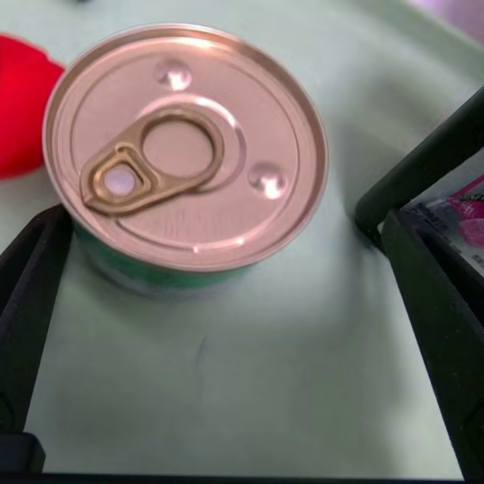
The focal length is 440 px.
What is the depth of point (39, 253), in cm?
9.3
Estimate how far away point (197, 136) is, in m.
0.099
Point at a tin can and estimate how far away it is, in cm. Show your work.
Location: (186, 150)
Edges: (111, 37), (252, 263)
Span in the image = √((252 - 111)² + (263 - 37)²) = 266 px
True span ≈ 6.2 cm
Distance = focal length · true span / span in the image = 440 · 6.2 / 266 = 10.3 cm
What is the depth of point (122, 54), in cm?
10.2
